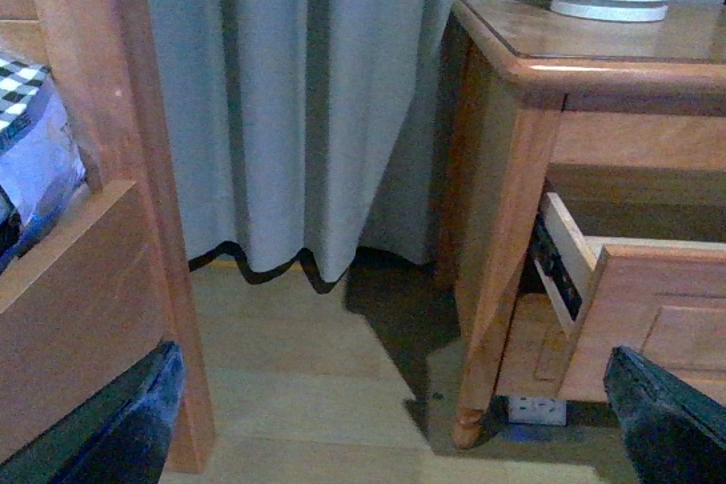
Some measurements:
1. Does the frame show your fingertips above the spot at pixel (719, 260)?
no
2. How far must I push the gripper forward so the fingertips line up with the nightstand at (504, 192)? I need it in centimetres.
39.0 centimetres
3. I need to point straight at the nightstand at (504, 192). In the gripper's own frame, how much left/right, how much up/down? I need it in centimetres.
right by 14.4 centimetres, down by 13.4 centimetres
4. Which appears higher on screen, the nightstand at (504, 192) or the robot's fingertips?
the nightstand at (504, 192)
